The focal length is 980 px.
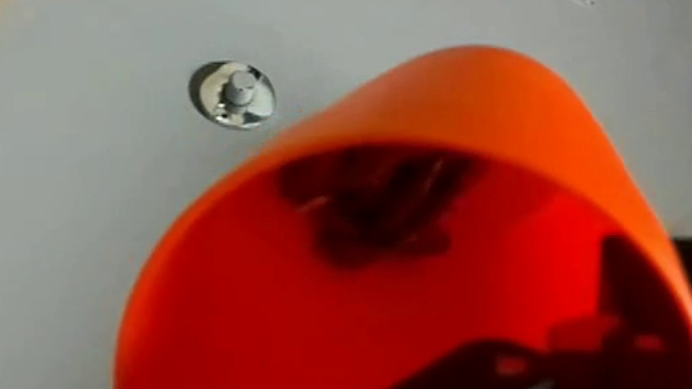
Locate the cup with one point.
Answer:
(453, 96)

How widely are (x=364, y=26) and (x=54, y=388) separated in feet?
1.19

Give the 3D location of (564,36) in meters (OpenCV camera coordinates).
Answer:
(0.188, -0.136, 0.831)

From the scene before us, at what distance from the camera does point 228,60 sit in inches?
28.10

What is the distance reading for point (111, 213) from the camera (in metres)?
0.62

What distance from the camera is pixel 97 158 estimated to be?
0.64 metres

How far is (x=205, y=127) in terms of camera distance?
0.67 metres

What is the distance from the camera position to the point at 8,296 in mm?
578

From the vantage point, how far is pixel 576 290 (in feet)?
0.70

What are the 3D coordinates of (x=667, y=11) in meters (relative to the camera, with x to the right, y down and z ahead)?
(0.298, -0.170, 0.886)

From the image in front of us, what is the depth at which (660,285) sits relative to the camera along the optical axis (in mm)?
136

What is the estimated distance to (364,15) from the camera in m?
0.78
